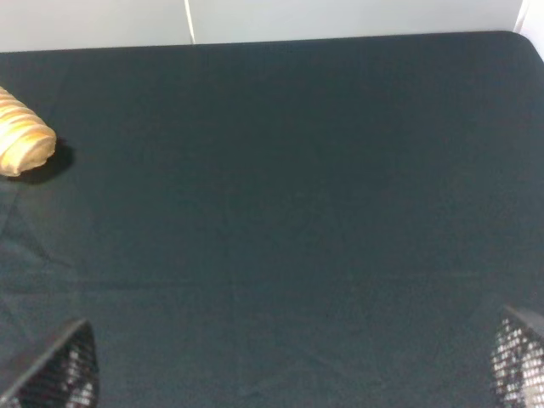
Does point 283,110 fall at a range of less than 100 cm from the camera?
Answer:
yes
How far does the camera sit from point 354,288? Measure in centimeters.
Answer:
Its depth is about 42.7 cm.
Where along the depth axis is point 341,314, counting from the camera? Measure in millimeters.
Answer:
411 mm from the camera.
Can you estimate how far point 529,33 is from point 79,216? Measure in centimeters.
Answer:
60.6 cm
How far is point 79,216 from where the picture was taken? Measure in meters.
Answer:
Point 79,216 sits about 0.483 m away.
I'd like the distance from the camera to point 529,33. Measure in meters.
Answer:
Its depth is about 0.682 m.
